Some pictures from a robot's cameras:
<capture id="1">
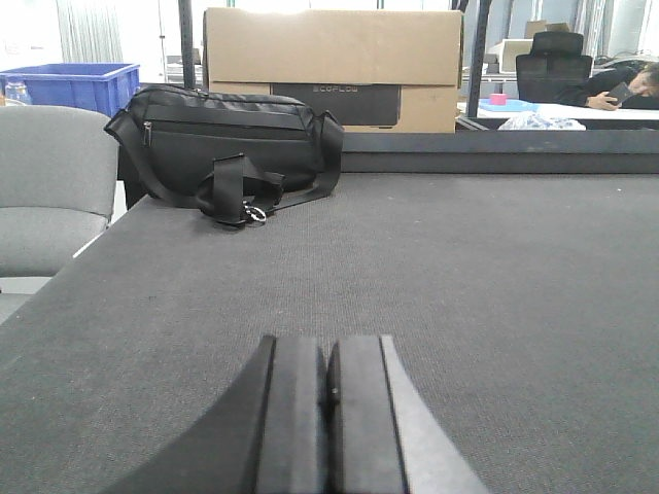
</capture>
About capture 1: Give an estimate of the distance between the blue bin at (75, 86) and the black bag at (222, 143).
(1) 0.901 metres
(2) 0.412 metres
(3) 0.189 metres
(1)
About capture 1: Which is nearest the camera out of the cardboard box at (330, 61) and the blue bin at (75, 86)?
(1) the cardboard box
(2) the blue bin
(1)
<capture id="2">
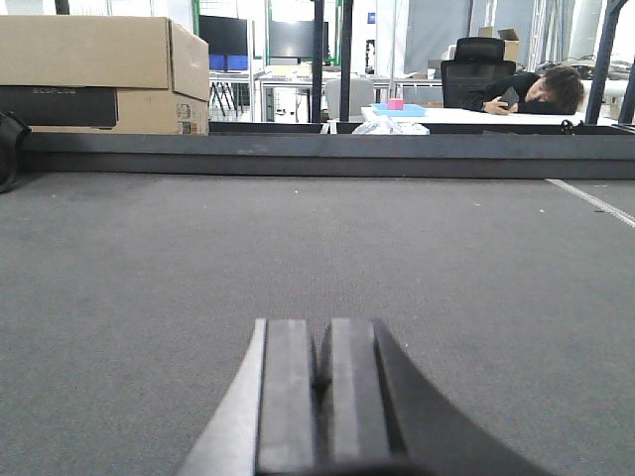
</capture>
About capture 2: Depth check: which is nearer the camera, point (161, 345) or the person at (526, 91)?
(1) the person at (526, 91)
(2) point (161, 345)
(2)
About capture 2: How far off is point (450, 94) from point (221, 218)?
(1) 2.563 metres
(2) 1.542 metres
(1)
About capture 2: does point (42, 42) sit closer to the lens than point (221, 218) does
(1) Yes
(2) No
(2)
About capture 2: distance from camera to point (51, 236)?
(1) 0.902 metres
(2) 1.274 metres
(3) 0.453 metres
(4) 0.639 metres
(4)
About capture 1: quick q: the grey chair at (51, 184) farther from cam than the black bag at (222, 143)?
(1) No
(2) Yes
(2)
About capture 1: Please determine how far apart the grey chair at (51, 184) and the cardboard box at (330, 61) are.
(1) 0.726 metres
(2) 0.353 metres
(1)
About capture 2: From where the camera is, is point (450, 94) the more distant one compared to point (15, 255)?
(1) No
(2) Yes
(2)
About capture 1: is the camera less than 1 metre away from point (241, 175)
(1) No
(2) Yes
(2)
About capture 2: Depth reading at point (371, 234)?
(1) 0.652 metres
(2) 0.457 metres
(1)
